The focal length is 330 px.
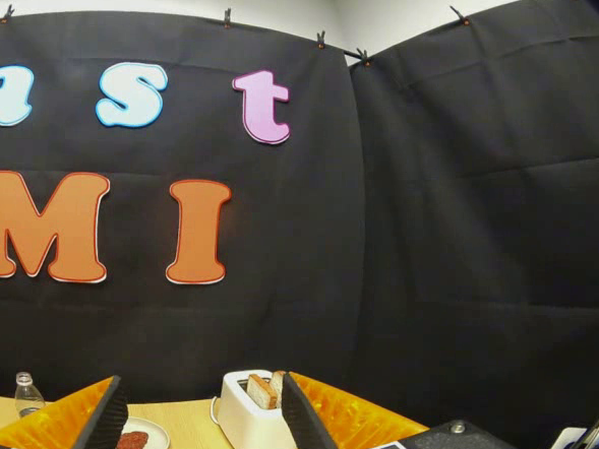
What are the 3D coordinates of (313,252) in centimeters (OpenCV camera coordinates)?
(4.5, 9.4, 98.2)

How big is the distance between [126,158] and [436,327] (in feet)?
3.208

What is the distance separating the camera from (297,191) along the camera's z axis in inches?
37.98

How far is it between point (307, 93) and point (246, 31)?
322 millimetres

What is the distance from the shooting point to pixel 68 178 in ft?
2.104

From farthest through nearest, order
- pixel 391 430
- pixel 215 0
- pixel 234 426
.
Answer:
pixel 215 0 > pixel 234 426 > pixel 391 430

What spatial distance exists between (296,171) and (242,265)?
35.4cm

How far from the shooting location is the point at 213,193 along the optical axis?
2.746 ft

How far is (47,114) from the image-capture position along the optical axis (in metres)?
0.615

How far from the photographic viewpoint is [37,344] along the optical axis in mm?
580

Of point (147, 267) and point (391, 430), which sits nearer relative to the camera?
point (391, 430)

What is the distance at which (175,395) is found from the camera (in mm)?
761

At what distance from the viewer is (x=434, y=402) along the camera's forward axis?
29.53 inches

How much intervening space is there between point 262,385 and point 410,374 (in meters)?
0.529

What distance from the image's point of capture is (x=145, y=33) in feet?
2.493

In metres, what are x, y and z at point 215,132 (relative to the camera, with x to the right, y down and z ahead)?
(-0.221, -0.291, 0.849)

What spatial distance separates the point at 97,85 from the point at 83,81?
43 mm

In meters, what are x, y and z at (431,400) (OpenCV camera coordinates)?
(0.426, 0.543, 0.760)

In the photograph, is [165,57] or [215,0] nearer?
[165,57]

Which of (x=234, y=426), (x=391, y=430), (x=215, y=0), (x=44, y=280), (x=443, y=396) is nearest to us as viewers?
(x=391, y=430)

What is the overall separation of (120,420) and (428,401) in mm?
938

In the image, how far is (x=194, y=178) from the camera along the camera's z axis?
815mm

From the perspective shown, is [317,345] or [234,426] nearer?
[234,426]
